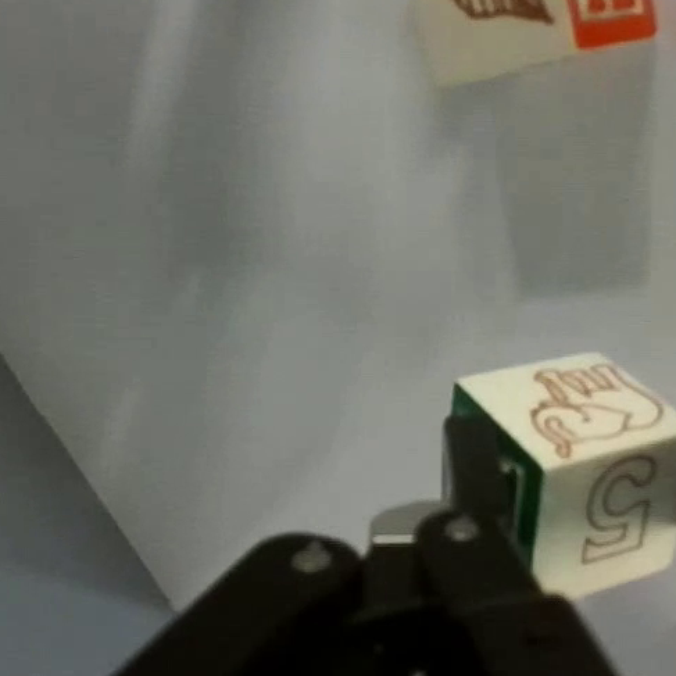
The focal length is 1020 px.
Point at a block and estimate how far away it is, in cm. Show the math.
Position in the image: (594, 440)
Endpoints: (545, 363), (648, 575)
Size in the image = sqrt((648 - 545)^2 + (575 - 363)^2) = 236 px
Real size ≈ 3.8 cm
Distance = focal length * real size / size in the image = 1020 * 3.8 / 236 = 16.4 cm
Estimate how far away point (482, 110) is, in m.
0.221
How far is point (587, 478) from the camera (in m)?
0.149
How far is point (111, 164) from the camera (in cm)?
31.4
